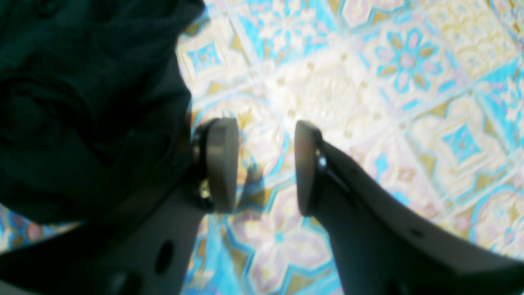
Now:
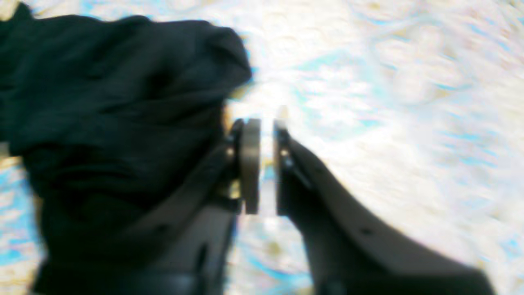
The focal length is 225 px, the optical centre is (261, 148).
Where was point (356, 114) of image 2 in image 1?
[303, 33]
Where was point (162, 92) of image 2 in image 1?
[106, 22]
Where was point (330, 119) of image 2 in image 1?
[277, 40]
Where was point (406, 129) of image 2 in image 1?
[350, 43]
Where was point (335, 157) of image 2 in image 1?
[285, 74]
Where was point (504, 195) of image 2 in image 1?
[445, 93]
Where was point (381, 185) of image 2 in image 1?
[330, 95]
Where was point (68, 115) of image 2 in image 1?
[9, 50]
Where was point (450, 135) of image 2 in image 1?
[392, 45]
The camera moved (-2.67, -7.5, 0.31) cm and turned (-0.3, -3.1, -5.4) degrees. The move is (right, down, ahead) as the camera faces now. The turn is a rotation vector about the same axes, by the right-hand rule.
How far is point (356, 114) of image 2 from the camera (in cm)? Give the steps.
Match in image 1: (303, 33)
Lens distortion: small
Without the rotation = (303, 33) rotated by (0.3, 3.1, 5.4) degrees = (327, 35)
Shift in y = 35 - 114 = -79 px
Pixels from centre = 35 - 148 = -113 px
Depth = (focal length * move down - pixels from centre * move ahead) / shift = (225 * (-7.5) - (-113) * 0.31) / (-79) = (-1687.5 - (-35.03)) / (-79) = -1652.47 / (-79) = 20.9 cm
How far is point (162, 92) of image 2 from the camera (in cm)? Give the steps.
Match in image 1: (106, 22)
Lens distortion: small
Without the rotation = (106, 22) rotated by (0.3, 3.1, 5.4) degrees = (135, 12)
Shift in y = 12 - 92 = -80 px
Pixels from centre = 12 - 148 = -136 px
Depth = (focal length * move down - pixels from centre * move ahead) / shift = (225 * (-7.5) - (-136) * 0.31) / (-80) = (-1687.5 - (-42.16)) / (-80) = -1645.34 / (-80) = 20.6 cm
